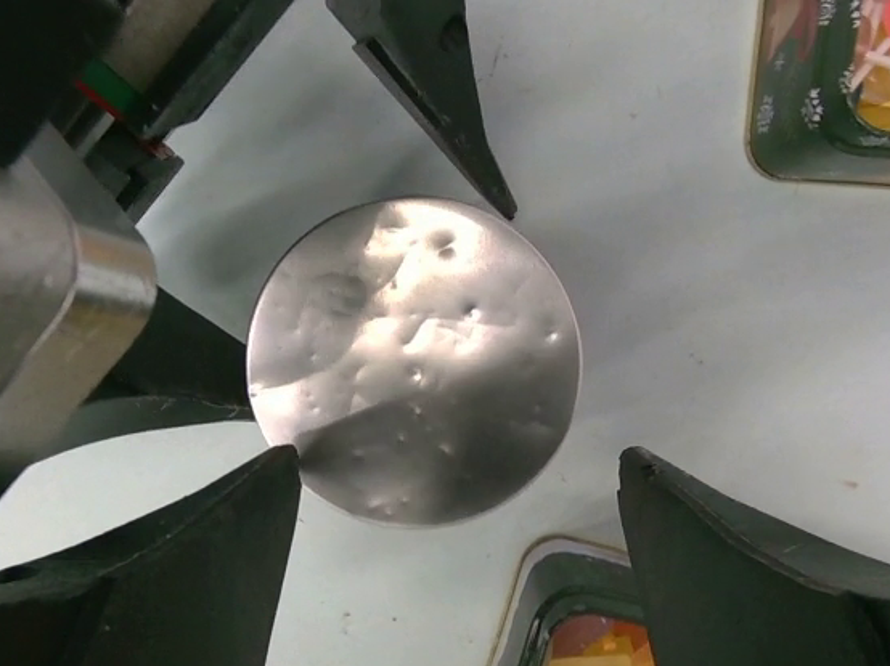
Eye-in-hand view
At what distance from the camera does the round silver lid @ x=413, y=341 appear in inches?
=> Approximately 5.9 inches.
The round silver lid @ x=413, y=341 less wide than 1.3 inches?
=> No.
